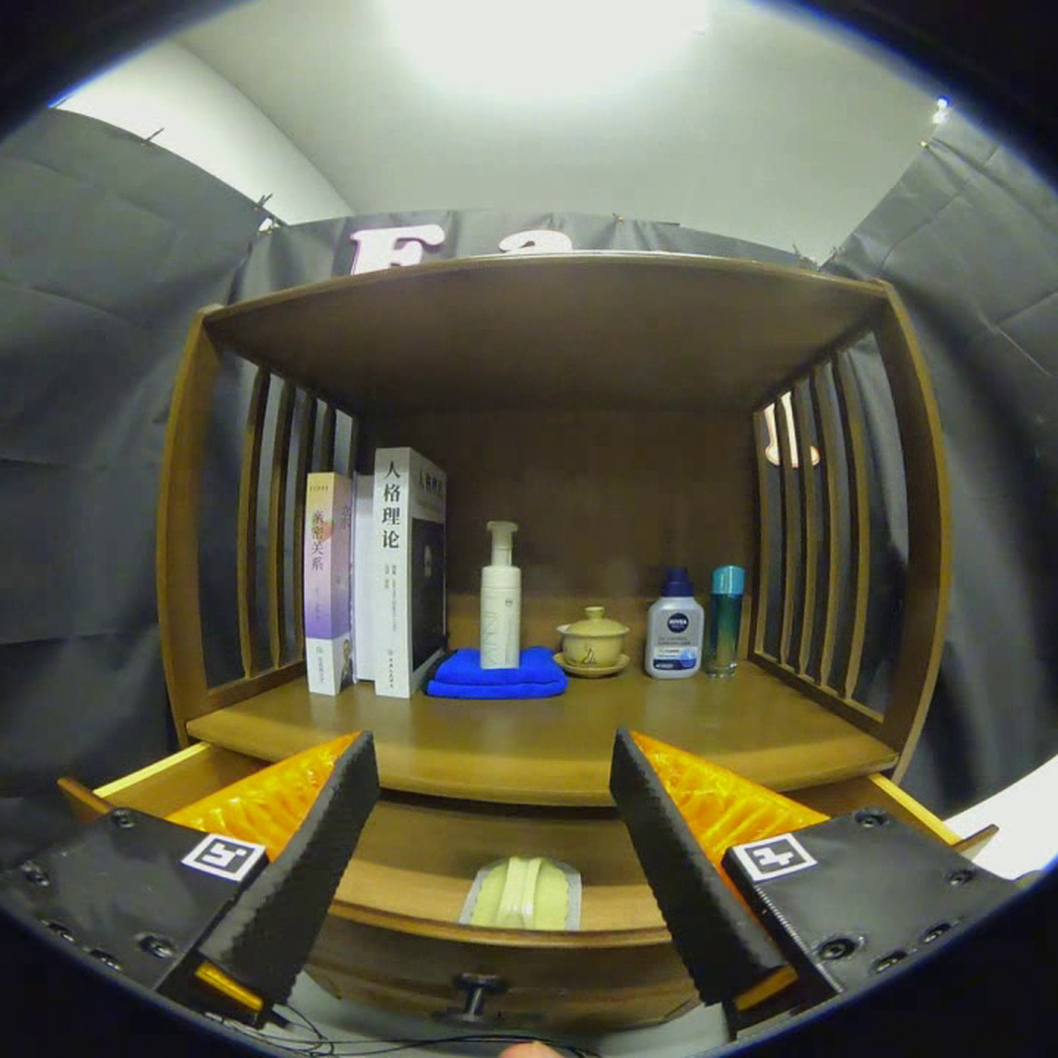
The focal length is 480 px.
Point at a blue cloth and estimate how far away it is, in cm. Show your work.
Position in the image: (465, 681)
Endpoints: (432, 675), (563, 672)
Size in the image = √((563 − 432)² + (675 − 672)²) = 131 px
Physical size ≈ 12.5 cm
Distance = focal length × physical size / size in the image = 480 × 12.5 / 131 = 45.8 cm
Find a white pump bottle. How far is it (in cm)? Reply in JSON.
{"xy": [497, 575], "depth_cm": 50.6}
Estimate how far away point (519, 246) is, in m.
1.22
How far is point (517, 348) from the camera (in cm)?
41.4
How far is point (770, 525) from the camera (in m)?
0.54
